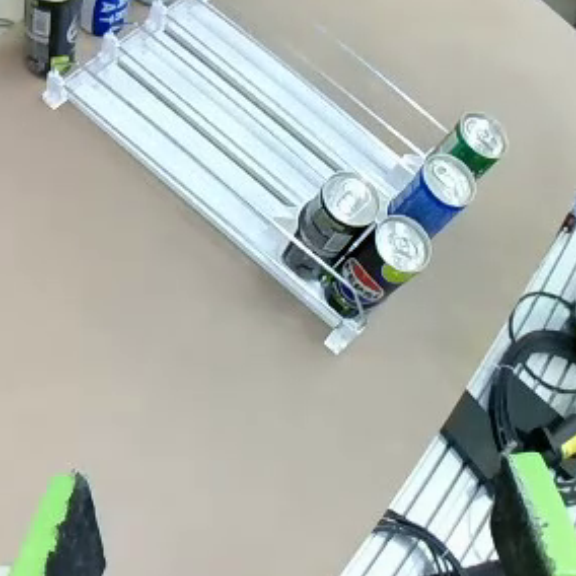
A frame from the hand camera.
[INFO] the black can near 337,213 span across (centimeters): 4.7
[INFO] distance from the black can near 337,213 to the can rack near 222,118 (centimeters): 21.6
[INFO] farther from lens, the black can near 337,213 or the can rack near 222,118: can rack
